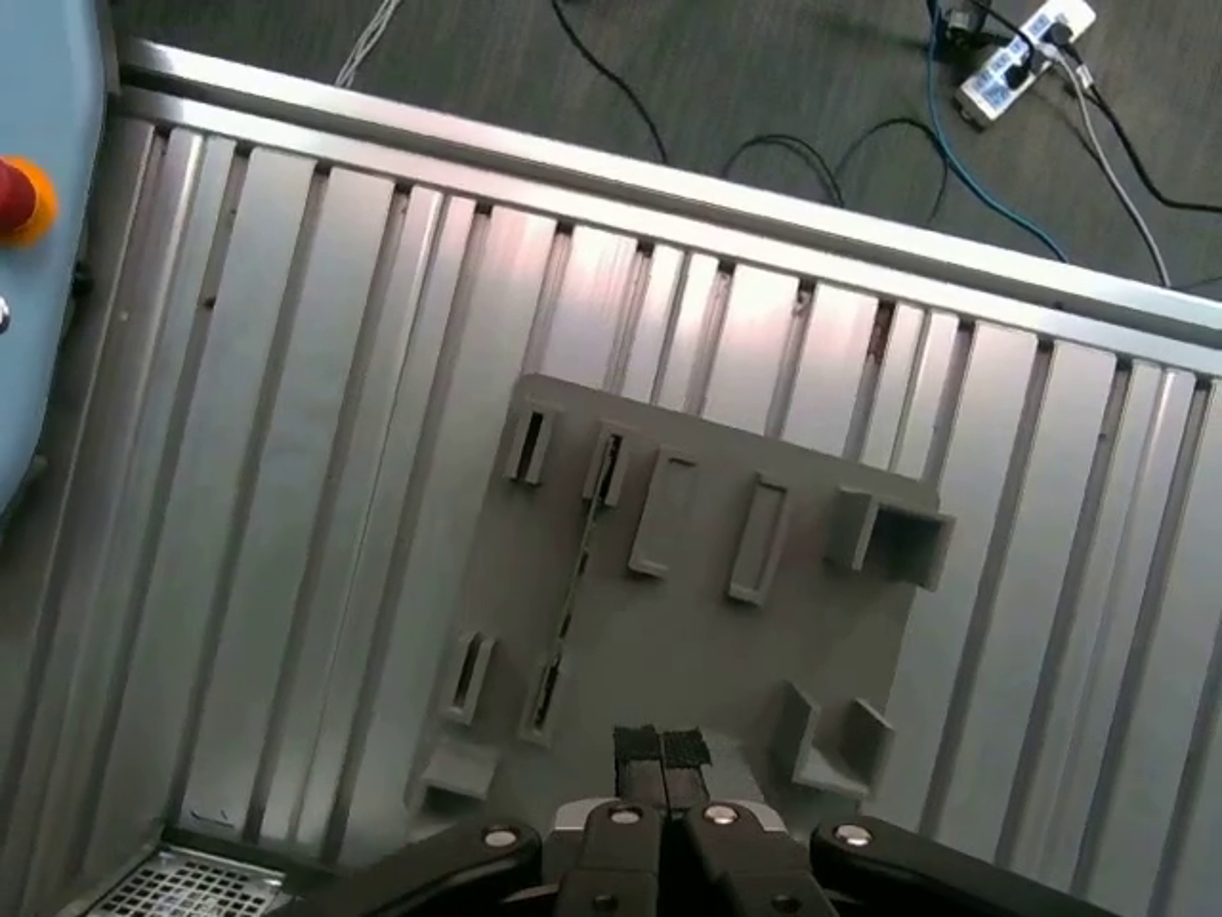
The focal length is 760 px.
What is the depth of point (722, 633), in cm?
35.3
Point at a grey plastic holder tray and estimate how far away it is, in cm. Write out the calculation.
Pixel: (757, 564)
Edge pixels: (461, 598), (881, 713)
Size in pixels = sqrt((881 - 461)**2 + (713 - 598)**2) = 435 px
Real size ~ 19.7 cm
Distance = focal length * real size / size in pixels = 760 * 19.7 / 435 = 34.4 cm
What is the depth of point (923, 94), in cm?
119.0
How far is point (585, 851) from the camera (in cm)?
10.0
